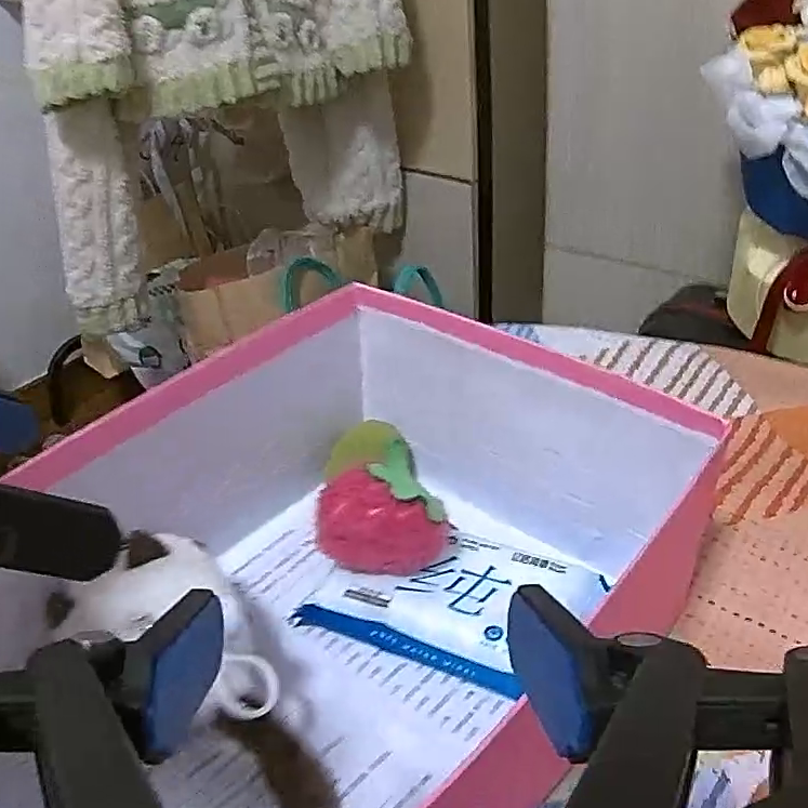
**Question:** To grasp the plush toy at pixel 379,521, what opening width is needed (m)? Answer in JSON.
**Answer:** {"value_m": 0.054}

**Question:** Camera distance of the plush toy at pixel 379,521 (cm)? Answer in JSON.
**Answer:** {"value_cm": 35.1}

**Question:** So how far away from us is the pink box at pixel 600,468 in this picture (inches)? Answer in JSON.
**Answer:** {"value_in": 13.8}

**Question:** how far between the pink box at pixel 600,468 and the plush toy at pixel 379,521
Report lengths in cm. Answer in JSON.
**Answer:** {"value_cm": 10.2}

